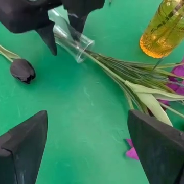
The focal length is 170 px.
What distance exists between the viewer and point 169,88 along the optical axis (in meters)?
0.293

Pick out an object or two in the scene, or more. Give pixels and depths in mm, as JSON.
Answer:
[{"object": "dark bloom", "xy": [23, 70], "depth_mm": 256}, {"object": "amber vase", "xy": [171, 28], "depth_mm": 272}]

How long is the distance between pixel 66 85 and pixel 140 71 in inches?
5.14

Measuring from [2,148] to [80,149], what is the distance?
20.8 centimetres

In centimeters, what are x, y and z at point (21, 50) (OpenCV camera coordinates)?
(-13.8, -8.1, 30.6)

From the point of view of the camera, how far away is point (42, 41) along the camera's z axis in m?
0.319

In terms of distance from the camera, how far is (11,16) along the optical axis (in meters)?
0.185

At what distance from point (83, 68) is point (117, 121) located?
4.42 inches

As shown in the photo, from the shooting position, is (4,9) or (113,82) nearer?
(4,9)

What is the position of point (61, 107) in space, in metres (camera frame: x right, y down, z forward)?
(-0.052, 0.026, 0.275)

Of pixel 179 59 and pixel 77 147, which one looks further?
pixel 179 59

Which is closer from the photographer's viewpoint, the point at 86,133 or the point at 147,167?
the point at 147,167

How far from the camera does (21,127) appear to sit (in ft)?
0.249

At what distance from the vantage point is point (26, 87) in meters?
0.279

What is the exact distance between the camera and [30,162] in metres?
0.073

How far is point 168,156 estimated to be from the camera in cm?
7.3

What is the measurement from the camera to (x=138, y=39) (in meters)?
0.351

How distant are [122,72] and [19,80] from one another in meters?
0.184
